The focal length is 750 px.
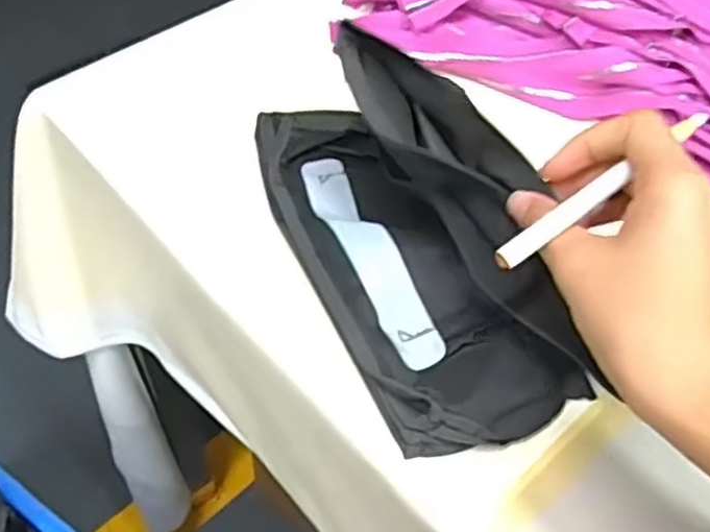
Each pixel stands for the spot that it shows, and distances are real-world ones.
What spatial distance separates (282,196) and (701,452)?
0.902 feet

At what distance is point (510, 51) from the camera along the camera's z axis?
1.754 ft

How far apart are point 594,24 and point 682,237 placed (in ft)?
0.984

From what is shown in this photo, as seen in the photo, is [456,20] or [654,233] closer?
[654,233]

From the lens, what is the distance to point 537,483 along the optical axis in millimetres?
362

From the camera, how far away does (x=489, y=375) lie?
382 millimetres

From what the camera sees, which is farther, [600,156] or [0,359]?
[0,359]

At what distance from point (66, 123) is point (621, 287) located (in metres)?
0.388

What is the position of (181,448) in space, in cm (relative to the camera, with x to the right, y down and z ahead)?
(-25.4, 26.7, 110.2)

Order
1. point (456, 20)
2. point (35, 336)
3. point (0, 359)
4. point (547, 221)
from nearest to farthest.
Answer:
point (547, 221) → point (456, 20) → point (35, 336) → point (0, 359)

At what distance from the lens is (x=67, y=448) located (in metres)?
1.110

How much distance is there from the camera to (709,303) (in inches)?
10.26

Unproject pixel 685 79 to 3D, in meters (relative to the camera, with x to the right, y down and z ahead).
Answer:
(0.220, -0.124, 0.500)

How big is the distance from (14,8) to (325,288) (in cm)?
197.8

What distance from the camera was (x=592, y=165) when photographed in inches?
12.72

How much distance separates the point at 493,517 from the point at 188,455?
2.745 ft

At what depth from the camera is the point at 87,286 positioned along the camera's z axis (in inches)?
25.48

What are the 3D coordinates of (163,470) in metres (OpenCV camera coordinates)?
(-0.229, 0.244, 0.896)

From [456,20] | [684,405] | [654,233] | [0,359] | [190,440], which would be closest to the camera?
[684,405]

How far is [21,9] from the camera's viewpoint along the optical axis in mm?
2039

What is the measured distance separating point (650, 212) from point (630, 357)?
2.25 inches

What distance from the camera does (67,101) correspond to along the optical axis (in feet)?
1.699

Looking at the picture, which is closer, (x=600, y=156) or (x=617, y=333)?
(x=617, y=333)
